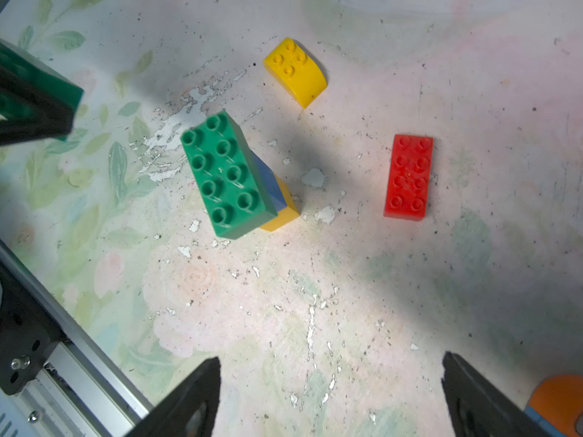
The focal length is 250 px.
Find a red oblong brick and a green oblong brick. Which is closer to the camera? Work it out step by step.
Red oblong brick: at (407, 176), depth ≈ 20.2 cm
Green oblong brick: at (226, 173), depth ≈ 13.4 cm
Compare the depths: 13.4 < 20.2
Closer: green oblong brick
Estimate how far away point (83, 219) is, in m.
0.27
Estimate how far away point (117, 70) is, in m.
0.29
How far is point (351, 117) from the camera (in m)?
0.24
